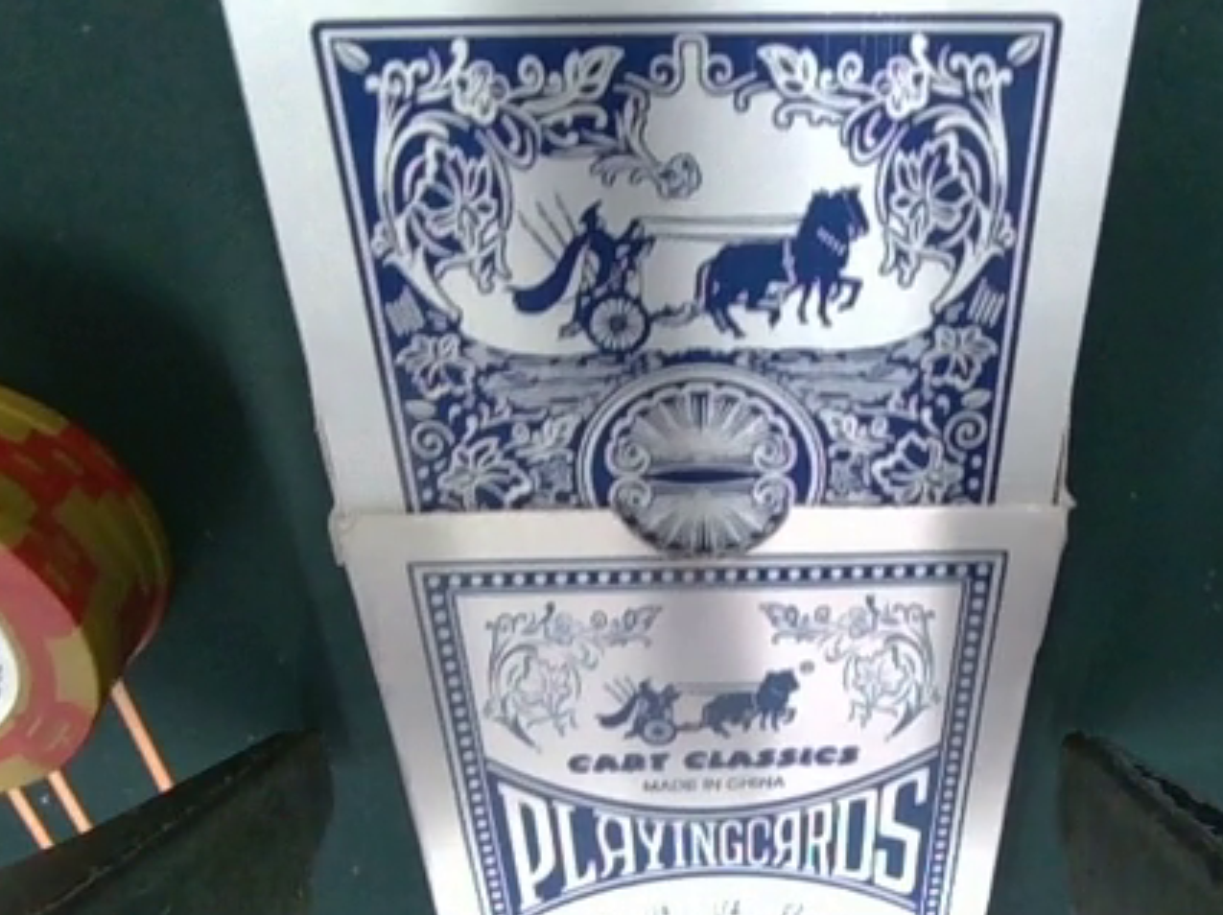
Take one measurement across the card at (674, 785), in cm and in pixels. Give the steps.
Real span ≈ 6.4 cm
Opposite edges: (407, 789), (1008, 781)
Span in the image = sqrt((1008 - 407)^2 + (789 - 781)^2) = 601 px
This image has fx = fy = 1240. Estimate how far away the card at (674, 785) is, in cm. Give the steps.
Depth = focal length * real span / span in the image = 1240 * 6.4 / 601 = 13.2 cm
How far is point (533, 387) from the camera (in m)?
0.102
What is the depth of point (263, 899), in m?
0.126
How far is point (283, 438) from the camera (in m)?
0.125
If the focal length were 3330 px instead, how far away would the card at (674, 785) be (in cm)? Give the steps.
Depth = focal length * real span / span in the image = 3330 * 6.4 / 601 = 35.5 cm
